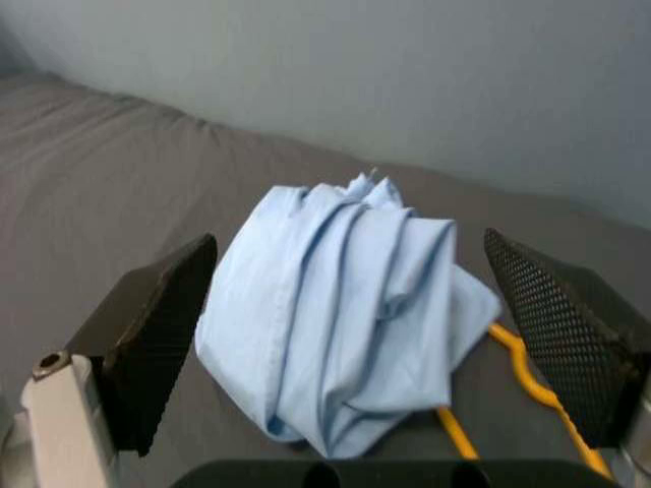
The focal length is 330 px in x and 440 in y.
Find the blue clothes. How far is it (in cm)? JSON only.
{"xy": [336, 325], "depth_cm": 27.0}
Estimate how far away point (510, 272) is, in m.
0.106
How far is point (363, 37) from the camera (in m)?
0.507
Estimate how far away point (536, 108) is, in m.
0.440
